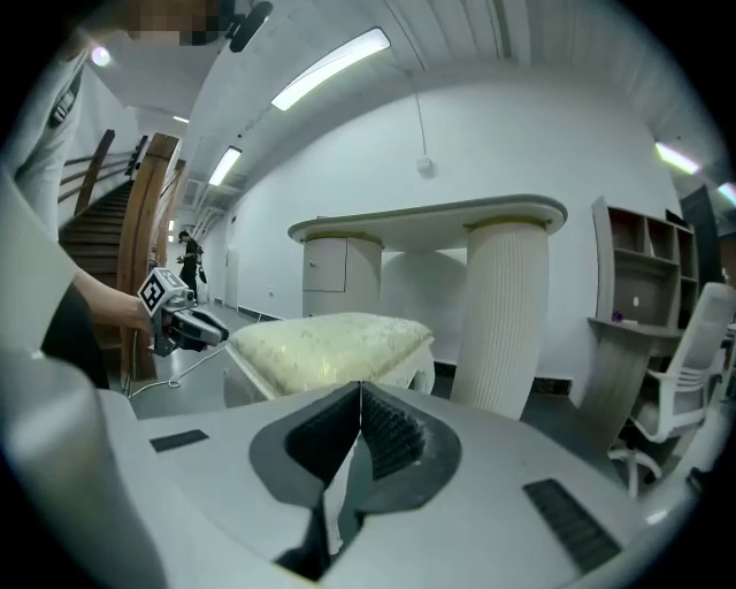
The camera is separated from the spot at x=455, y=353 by 34.8 inches.
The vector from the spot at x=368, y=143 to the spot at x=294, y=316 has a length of 66.9 inches.
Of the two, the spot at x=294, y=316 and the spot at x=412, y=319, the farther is the spot at x=294, y=316.
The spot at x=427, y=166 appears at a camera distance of 36.5 inches.
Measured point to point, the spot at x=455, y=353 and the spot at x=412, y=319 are 12.5 inches apart.
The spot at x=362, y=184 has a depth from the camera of 47.4 inches.
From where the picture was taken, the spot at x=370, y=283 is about 30.1 inches away.
